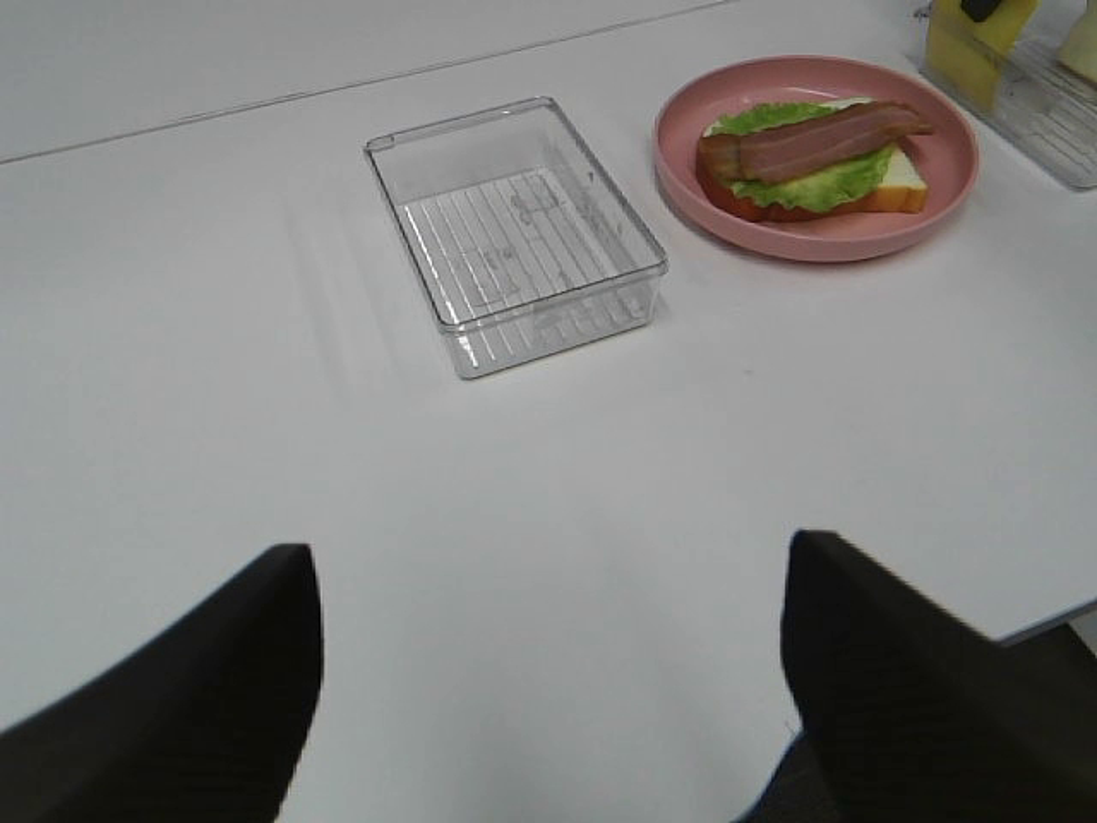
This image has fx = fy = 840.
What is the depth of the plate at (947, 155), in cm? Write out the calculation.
Real span ~ 20.4 cm
Opposite edges: (655, 148), (976, 169)
Span in the image = sqrt((976 - 655)**2 + (169 - 148)**2) = 322 px
Depth = focal length * real span / span in the image = 840 * 20.4 / 322 = 53.2 cm
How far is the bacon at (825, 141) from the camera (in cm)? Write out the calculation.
Real span ~ 15.0 cm
Opposite edges: (706, 167), (925, 120)
Span in the image = sqrt((925 - 706)**2 + (167 - 120)**2) = 224 px
Depth = focal length * real span / span in the image = 840 * 15.0 / 224 = 56.2 cm
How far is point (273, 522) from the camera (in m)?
0.419
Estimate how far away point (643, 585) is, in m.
0.389
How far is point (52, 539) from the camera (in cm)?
41.7
